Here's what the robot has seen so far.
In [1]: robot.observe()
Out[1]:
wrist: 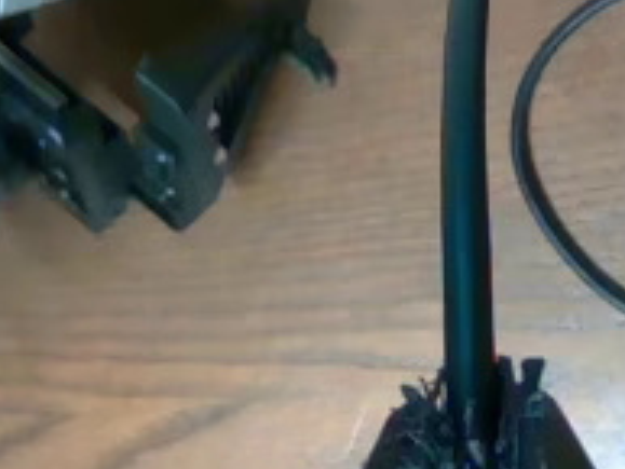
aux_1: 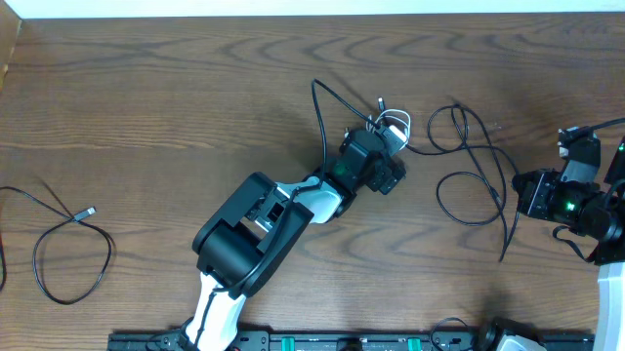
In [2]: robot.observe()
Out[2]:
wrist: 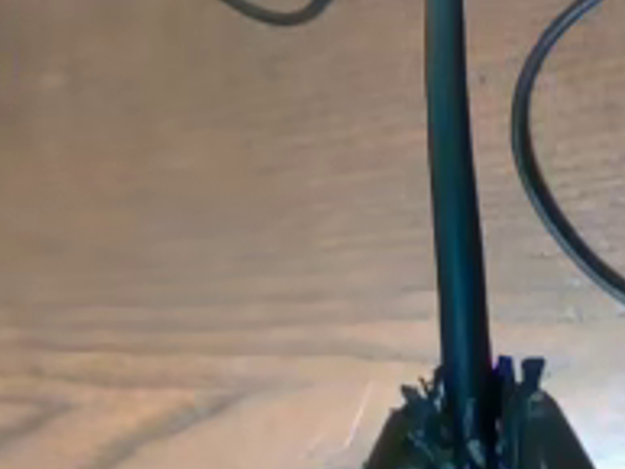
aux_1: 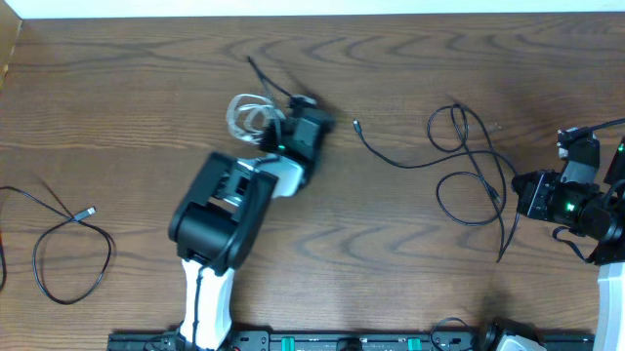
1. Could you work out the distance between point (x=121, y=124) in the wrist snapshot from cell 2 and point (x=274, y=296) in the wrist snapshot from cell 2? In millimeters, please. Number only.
92
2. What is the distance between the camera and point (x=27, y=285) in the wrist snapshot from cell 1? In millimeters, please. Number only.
436
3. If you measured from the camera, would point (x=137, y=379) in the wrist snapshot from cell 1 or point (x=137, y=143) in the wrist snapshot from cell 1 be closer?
point (x=137, y=143) in the wrist snapshot from cell 1
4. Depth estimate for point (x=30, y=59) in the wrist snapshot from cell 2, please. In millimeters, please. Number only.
433
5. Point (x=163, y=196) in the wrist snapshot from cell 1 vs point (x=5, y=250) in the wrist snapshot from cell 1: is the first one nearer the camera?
yes
